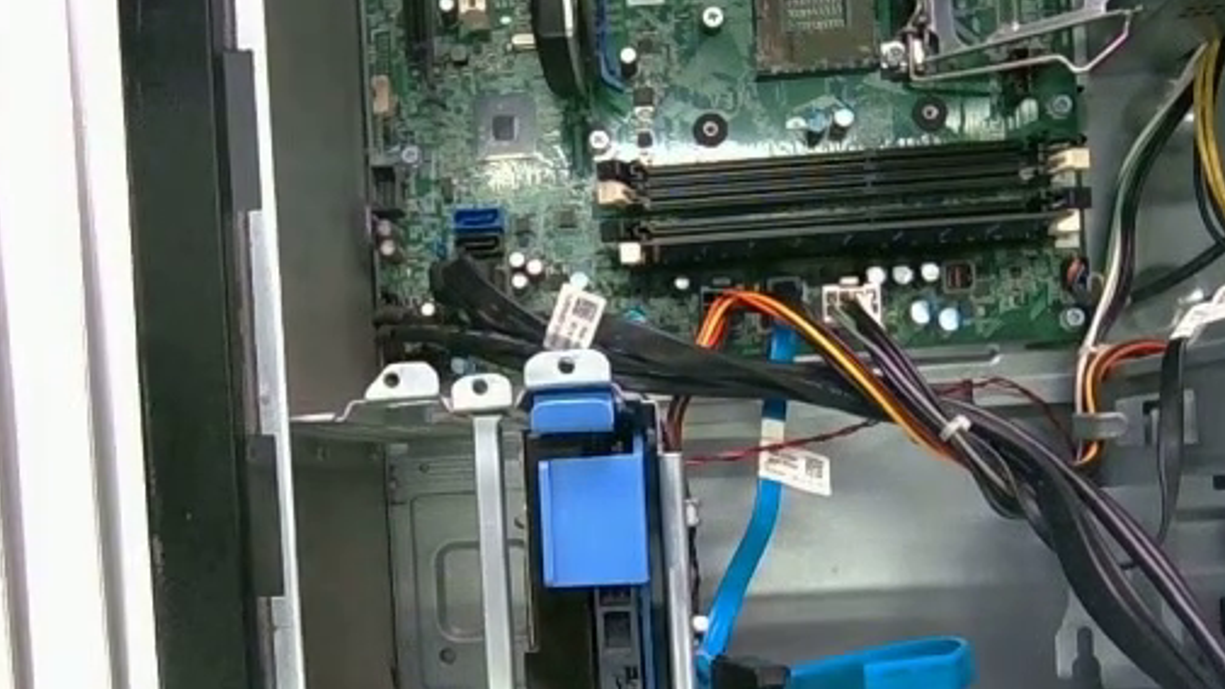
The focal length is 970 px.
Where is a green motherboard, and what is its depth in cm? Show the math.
Location: (733, 10)
Edge pixels: (372, 112), (1078, 112)
Span in the image = 1078 − 372 = 706 px
Real span ≈ 24.3 cm
Distance = focal length × real span ÷ span in the image = 970 × 24.3 ÷ 706 = 33.4 cm
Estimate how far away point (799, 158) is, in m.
0.33
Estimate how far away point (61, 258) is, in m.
0.37
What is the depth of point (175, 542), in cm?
18.5
